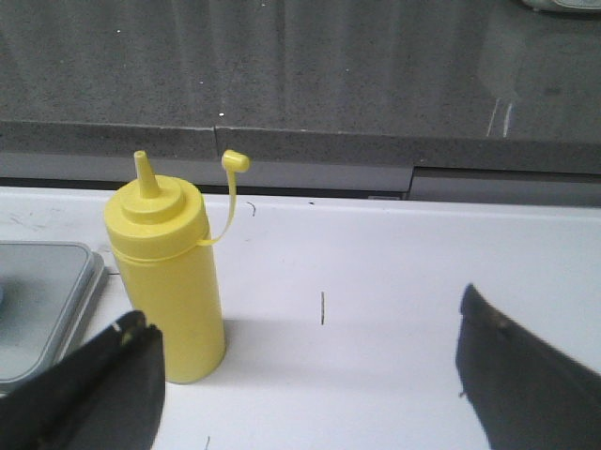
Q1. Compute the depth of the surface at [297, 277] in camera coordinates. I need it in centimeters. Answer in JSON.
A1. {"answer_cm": 46.0}

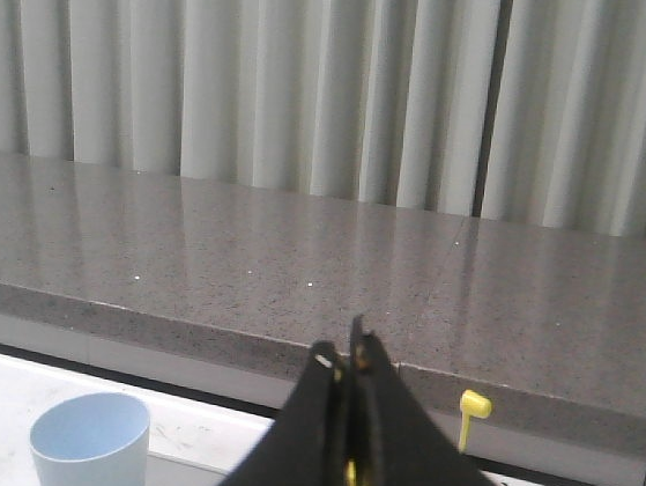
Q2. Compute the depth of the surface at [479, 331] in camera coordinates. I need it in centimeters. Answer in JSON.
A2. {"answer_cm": 62.2}

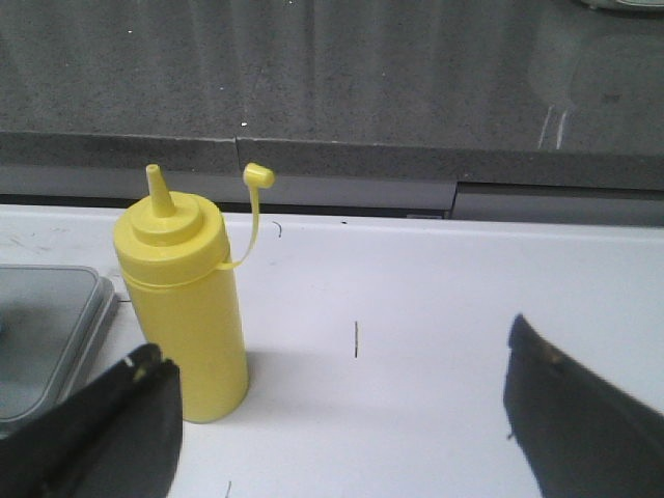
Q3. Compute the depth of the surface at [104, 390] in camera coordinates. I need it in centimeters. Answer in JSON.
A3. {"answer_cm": 8.9}

